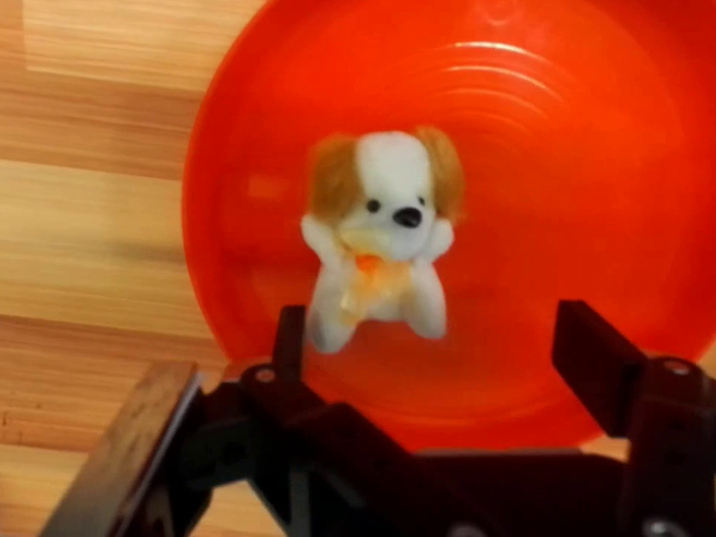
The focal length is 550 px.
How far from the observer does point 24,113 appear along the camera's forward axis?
7.39 inches

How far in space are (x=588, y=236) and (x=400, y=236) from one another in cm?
7.9

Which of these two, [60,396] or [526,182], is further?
[60,396]

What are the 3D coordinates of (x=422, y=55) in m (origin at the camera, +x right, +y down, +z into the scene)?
(0.021, -0.070, 0.181)

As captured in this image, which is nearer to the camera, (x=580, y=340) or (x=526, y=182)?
(x=580, y=340)

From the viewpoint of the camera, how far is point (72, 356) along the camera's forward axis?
0.719 feet

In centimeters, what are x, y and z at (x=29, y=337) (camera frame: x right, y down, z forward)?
(-13.2, 2.8, 21.6)

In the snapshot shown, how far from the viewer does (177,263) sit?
20.6 centimetres

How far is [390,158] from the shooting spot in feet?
0.540

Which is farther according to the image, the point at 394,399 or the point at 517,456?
the point at 394,399

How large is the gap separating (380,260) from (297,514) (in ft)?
0.288

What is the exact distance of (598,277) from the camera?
206mm

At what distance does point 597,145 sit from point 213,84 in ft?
0.424

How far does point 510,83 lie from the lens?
7.25 inches

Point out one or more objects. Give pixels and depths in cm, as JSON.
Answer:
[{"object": "red-orange plate", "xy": [612, 187], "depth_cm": 19.6}]

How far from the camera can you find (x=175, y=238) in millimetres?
203

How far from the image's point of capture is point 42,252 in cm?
20.5

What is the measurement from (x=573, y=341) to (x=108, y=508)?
126 millimetres
